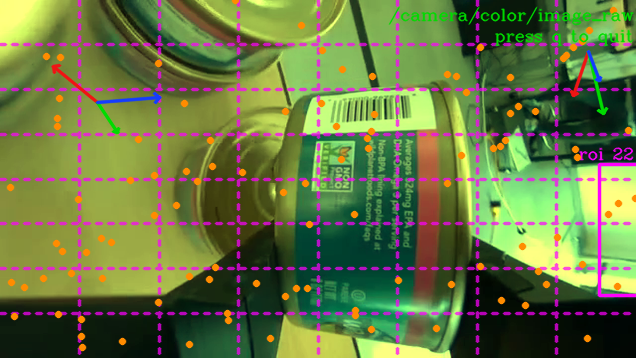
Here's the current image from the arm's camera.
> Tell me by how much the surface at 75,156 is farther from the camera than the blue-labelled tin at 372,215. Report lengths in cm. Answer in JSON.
{"result_cm": 6.0}
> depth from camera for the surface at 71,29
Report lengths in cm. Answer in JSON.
{"result_cm": 13.5}
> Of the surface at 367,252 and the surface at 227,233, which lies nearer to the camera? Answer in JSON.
{"result": "surface at 367,252"}
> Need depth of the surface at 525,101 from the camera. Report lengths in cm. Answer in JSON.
{"result_cm": 254.6}
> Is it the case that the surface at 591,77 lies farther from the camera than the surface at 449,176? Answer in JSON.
{"result": true}
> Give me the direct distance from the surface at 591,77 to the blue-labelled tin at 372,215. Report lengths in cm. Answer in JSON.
{"result_cm": 292.5}
